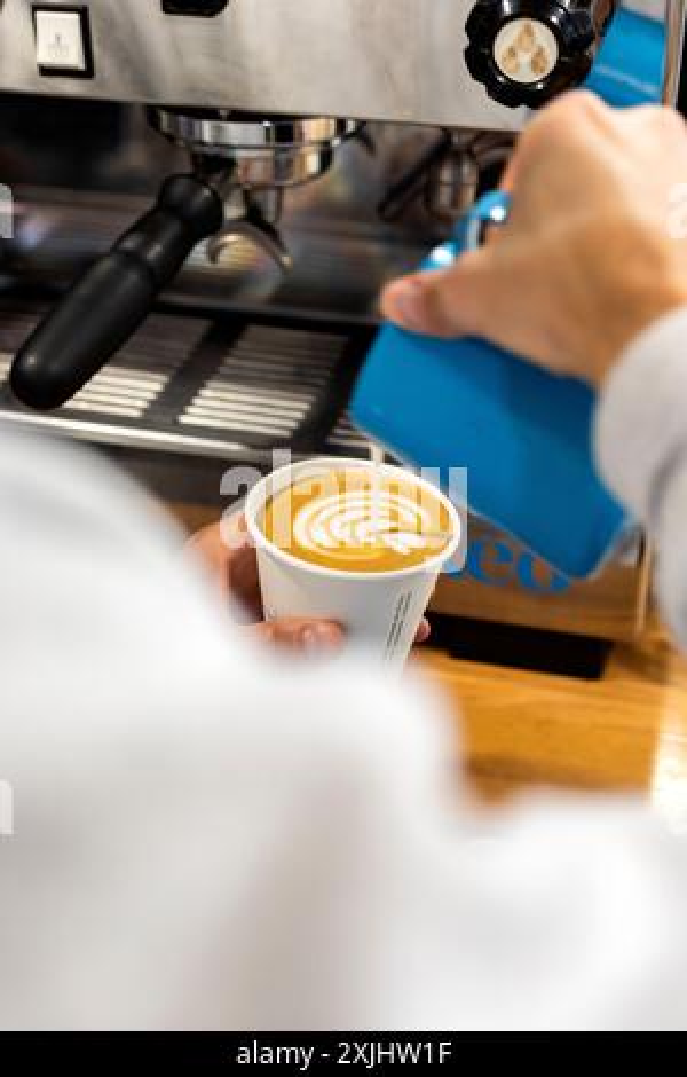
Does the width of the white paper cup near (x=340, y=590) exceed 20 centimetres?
No

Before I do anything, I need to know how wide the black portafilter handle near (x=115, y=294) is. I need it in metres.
About 0.032 metres

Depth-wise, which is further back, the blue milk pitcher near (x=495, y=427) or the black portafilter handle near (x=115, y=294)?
The black portafilter handle

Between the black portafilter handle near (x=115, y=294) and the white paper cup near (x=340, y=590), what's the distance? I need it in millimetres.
About 208 millimetres

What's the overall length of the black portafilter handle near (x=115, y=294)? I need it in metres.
About 0.124 metres

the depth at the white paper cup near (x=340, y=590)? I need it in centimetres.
About 84.6 centimetres

